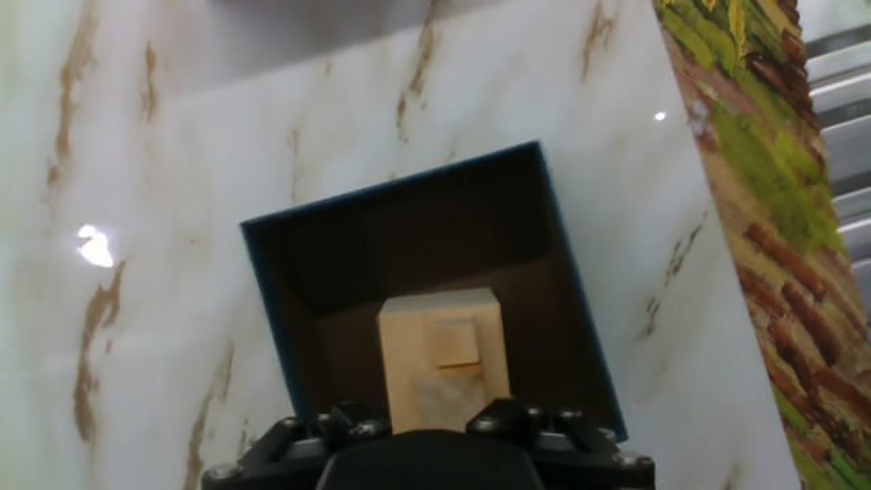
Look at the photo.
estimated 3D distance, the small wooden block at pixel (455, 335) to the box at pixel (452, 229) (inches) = 4
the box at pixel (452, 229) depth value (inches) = 14
